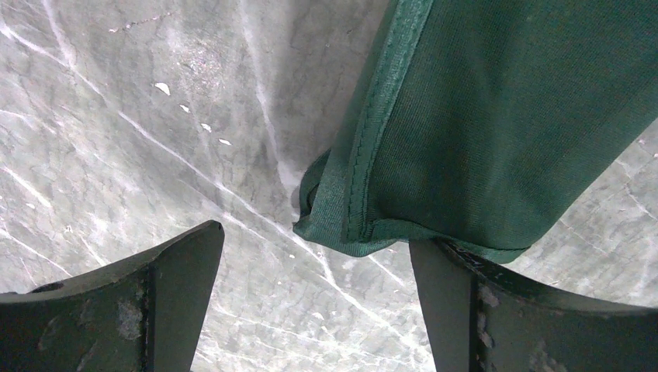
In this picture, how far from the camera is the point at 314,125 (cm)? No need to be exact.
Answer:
Its depth is about 13 centimeters.
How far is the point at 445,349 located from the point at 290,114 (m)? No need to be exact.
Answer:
Roughly 0.10 meters.
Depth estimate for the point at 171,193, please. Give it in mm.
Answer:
The point at 171,193 sits about 156 millimeters away.
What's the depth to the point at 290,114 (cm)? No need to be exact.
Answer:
Around 13 centimeters.
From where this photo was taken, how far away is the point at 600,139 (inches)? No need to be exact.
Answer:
4 inches.
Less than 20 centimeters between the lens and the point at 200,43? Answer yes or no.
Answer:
Yes
